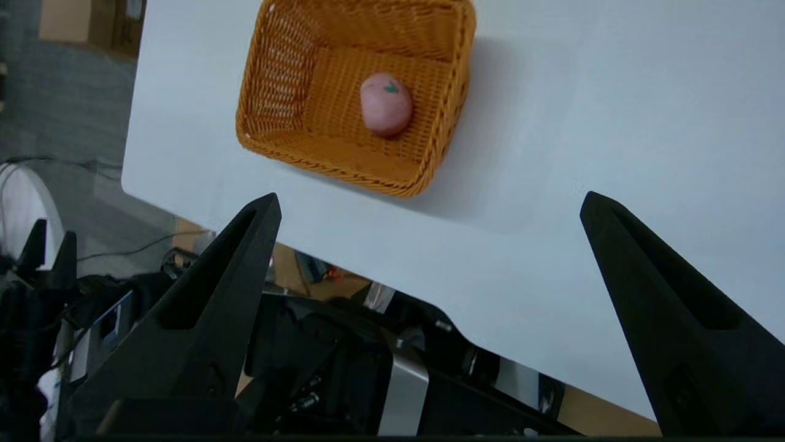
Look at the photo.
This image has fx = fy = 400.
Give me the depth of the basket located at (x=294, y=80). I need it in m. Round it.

Approx. 0.47 meters

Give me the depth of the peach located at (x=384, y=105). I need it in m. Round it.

Approx. 0.40 meters

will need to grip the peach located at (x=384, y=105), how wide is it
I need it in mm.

Approx. 55 millimeters

